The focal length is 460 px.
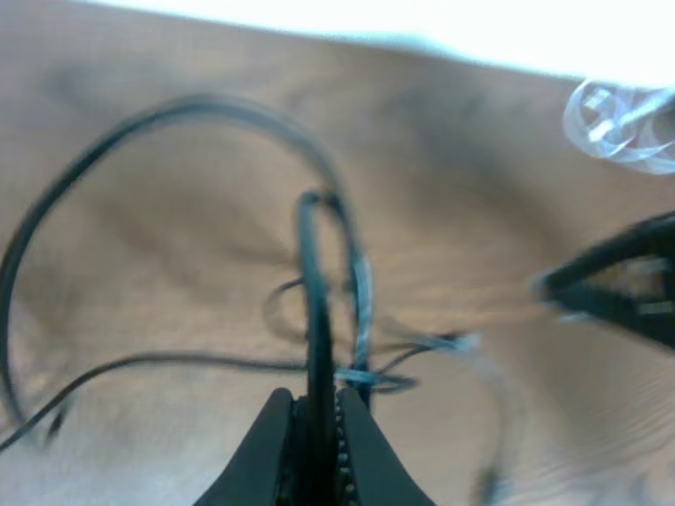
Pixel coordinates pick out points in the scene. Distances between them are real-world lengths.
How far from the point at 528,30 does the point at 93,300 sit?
58.6cm

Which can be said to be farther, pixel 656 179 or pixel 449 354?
pixel 656 179

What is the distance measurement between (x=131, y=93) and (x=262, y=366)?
256 millimetres

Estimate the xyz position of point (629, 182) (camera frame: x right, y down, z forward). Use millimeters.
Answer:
(423, -103, 680)

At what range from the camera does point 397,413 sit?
0.401 metres

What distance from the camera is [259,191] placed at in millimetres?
407

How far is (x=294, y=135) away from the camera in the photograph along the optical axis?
1.455ft

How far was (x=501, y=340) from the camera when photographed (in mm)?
479

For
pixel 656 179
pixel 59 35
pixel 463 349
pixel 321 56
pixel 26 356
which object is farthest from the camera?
pixel 656 179

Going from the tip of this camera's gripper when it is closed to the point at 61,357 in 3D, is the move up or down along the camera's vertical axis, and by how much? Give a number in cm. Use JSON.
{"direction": "down", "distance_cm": 3.8}

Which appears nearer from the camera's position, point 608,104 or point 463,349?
point 463,349

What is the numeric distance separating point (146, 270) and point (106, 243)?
36 millimetres

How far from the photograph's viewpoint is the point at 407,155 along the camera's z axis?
50.1 cm

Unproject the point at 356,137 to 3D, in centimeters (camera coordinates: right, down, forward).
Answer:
(1.9, -12.1, 47.8)

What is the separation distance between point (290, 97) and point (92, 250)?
9.44 inches

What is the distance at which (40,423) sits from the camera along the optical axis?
0.284 meters

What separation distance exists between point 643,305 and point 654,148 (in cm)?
64.5

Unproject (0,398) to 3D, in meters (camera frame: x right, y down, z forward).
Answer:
(-0.215, 0.093, 0.279)

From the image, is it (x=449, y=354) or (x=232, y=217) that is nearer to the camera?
(x=232, y=217)

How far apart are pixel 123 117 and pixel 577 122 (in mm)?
602

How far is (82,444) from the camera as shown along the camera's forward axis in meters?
0.291

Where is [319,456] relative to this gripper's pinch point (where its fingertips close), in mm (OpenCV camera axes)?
(3, 1, -16)

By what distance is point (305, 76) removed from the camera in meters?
0.473

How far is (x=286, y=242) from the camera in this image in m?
0.404

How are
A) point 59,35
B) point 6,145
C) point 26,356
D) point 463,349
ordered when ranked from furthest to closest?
point 463,349 → point 59,35 → point 6,145 → point 26,356

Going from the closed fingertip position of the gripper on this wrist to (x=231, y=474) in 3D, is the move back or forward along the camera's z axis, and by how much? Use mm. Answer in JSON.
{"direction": "back", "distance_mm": 34}

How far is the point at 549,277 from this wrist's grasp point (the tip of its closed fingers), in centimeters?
22.3
